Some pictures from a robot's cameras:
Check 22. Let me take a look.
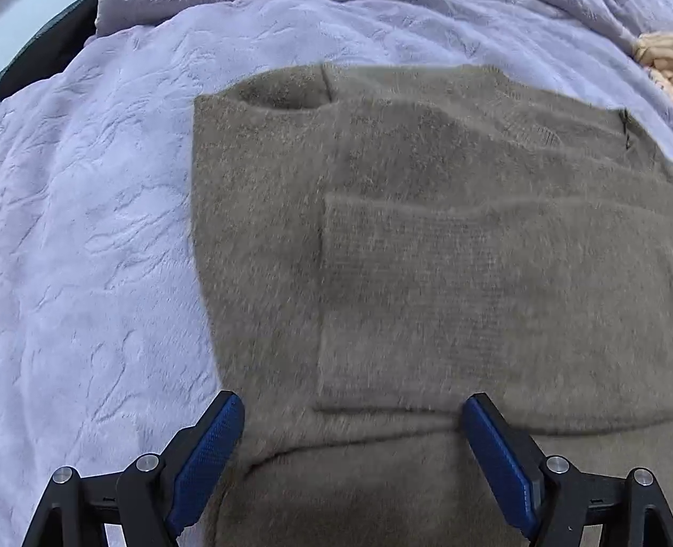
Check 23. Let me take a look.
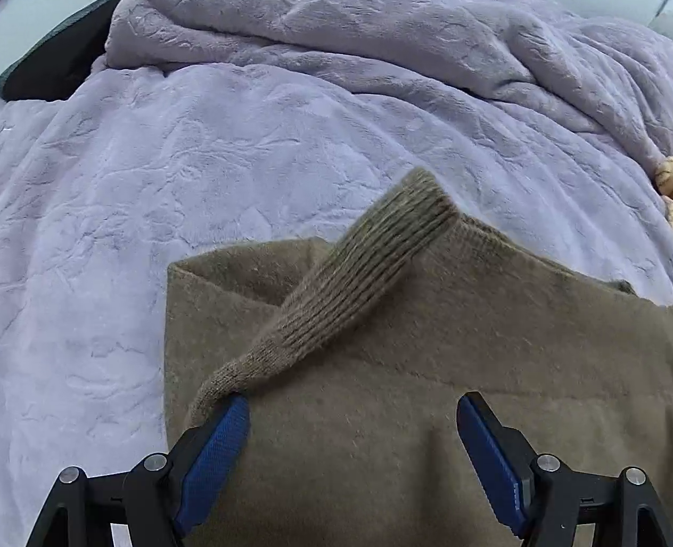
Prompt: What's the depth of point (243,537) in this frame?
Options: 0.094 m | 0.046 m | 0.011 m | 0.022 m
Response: 0.094 m

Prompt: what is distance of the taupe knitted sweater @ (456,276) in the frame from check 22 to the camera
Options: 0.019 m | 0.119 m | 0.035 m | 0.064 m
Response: 0.119 m

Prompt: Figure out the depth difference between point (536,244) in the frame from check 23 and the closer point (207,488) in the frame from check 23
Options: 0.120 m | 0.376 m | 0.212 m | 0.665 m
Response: 0.120 m

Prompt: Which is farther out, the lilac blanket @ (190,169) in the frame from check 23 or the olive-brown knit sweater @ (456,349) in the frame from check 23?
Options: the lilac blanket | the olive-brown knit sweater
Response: the lilac blanket

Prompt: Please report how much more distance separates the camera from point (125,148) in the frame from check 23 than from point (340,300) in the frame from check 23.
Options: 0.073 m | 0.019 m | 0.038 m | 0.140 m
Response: 0.073 m

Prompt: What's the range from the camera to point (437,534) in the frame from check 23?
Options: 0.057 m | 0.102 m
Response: 0.102 m

